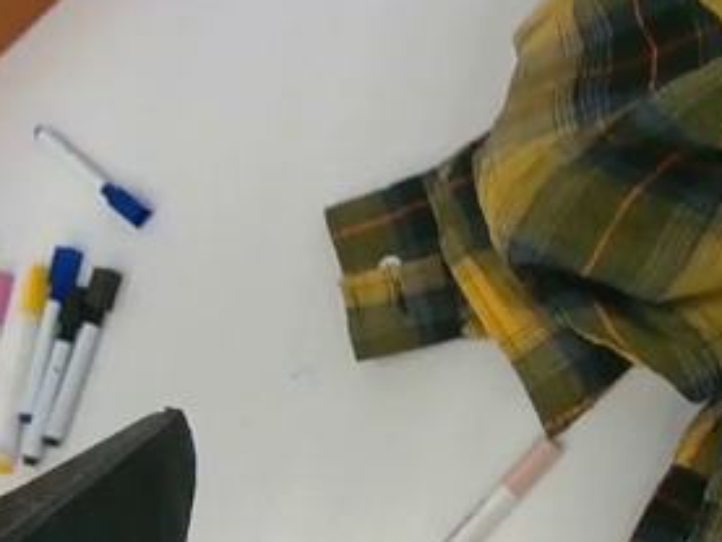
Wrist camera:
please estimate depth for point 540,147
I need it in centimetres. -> Around 43.8 centimetres
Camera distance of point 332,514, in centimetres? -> Around 51.7 centimetres
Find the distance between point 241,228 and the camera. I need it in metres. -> Around 0.596 metres
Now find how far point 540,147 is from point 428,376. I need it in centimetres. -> Around 14.6 centimetres
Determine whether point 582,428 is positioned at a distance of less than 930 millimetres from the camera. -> Yes
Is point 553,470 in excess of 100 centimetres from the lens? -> No
